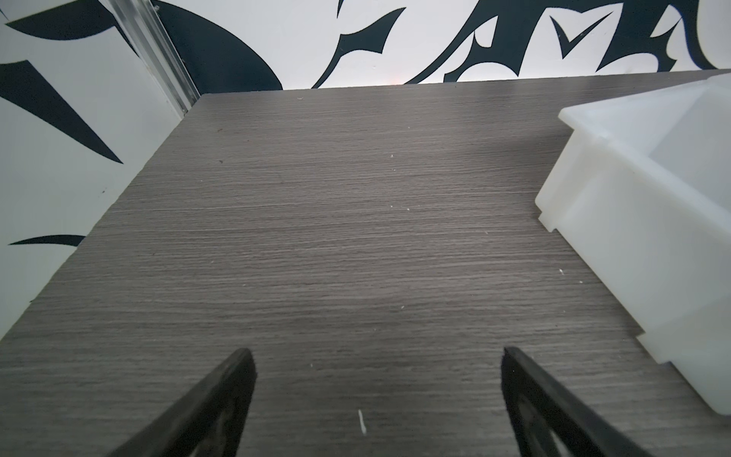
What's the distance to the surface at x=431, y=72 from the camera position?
About 0.412 metres
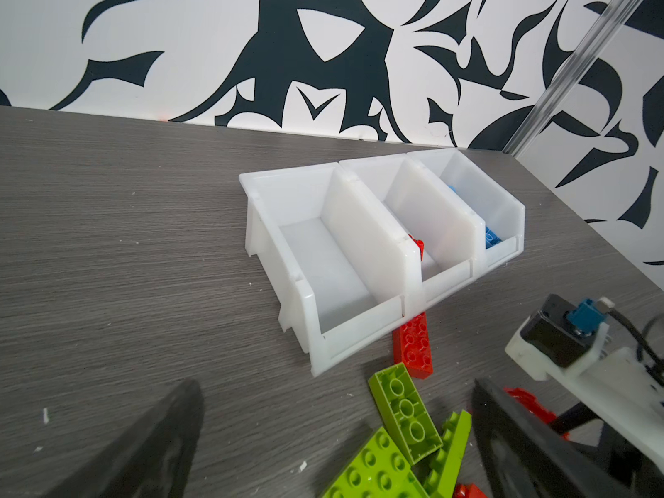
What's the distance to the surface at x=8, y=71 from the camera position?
About 0.366 metres
